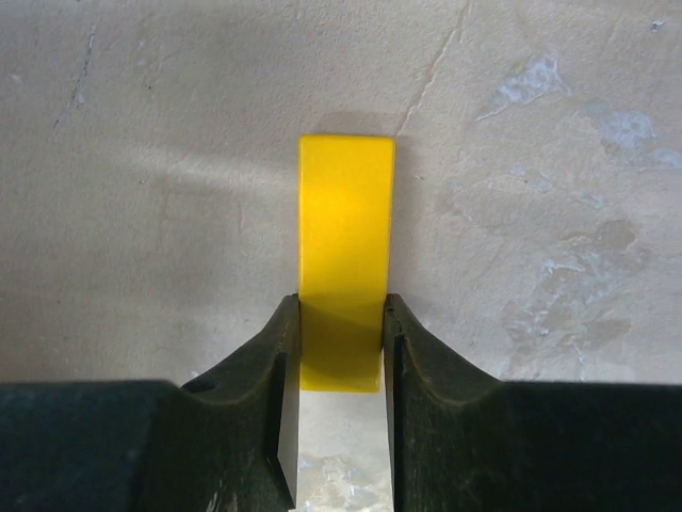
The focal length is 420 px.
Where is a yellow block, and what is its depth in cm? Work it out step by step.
Location: (344, 213)
Edges: (342, 391), (347, 135)
Span in the image = √((347 − 342)² + (391 − 135)²) = 256 px
True span ≈ 8.8 cm
Depth = focal length × true span ÷ span in the image = 420 × 8.8 ÷ 256 = 14.4 cm
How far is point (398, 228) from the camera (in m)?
0.148
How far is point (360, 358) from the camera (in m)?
0.147
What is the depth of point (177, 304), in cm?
15.7
